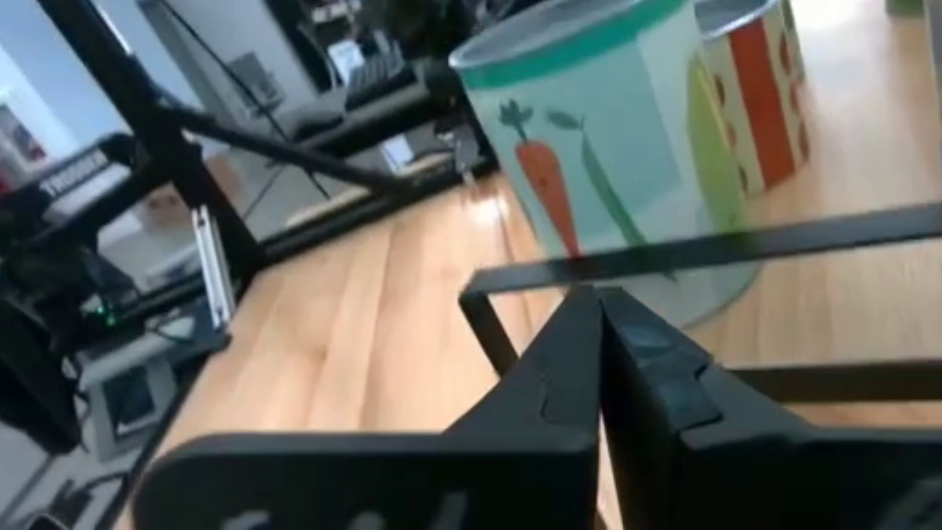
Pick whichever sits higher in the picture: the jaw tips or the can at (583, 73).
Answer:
The can at (583, 73).
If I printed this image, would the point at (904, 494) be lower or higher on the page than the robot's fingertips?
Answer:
Lower.
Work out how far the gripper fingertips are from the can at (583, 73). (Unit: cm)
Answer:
About 5 cm.
